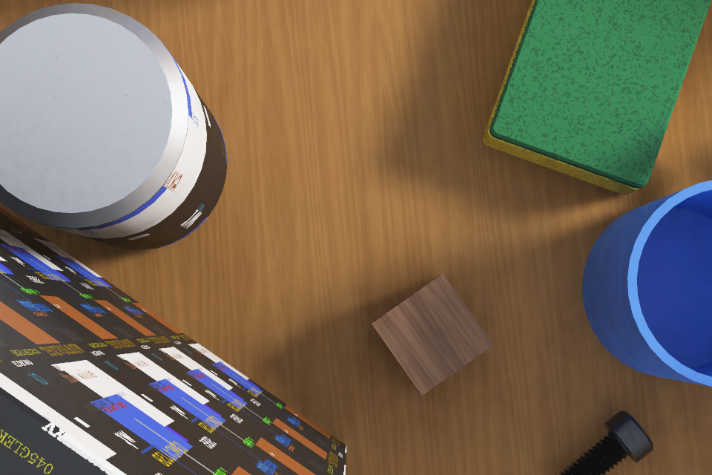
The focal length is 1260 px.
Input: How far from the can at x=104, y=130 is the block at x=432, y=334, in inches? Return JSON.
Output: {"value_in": 5.8}
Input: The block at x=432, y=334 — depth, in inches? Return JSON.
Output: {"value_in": 17.7}
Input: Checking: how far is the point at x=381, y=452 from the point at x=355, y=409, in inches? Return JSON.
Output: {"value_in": 0.7}
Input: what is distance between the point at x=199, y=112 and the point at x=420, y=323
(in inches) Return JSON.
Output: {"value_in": 4.5}
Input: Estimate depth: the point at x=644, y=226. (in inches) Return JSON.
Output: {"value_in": 15.8}
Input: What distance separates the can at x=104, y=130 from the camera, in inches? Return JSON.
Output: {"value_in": 14.2}
